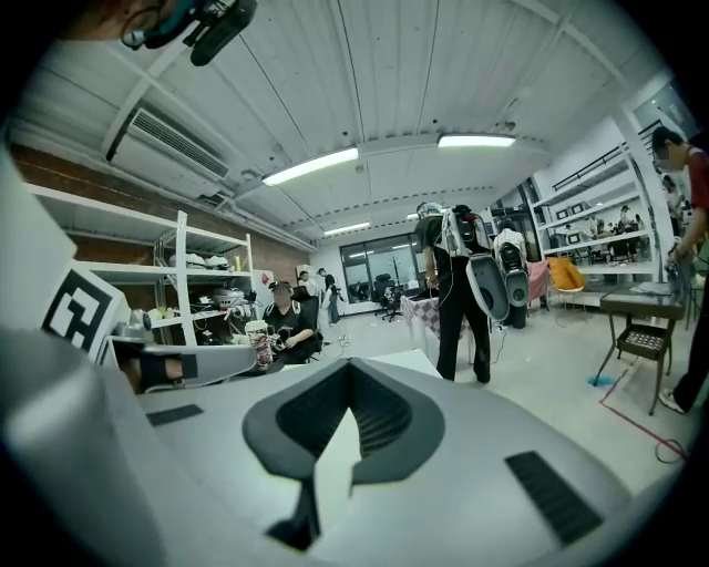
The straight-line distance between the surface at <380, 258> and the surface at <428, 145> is 309 centimetres.
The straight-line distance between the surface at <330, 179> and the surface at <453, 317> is 272 centimetres.
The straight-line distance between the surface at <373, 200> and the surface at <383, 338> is 295 centimetres.
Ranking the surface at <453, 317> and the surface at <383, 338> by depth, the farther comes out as the surface at <383, 338>.
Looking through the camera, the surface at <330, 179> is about 260 centimetres away.
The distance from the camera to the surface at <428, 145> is 174 centimetres.
